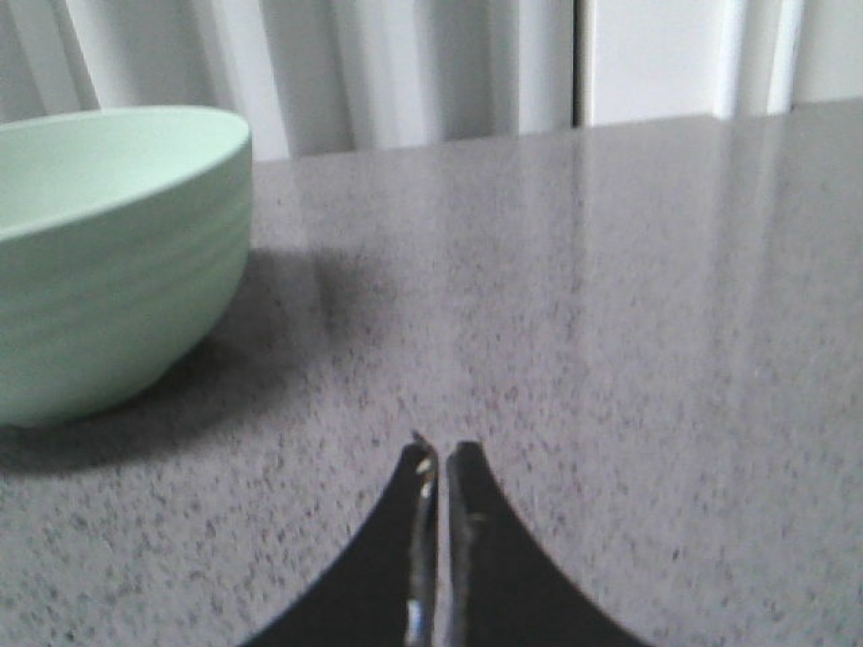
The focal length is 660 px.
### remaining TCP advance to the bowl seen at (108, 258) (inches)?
4.3 in

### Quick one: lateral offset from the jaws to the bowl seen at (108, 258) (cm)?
10.5 cm to the left

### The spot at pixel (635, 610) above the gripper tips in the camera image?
no

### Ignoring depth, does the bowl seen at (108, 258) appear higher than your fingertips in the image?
yes

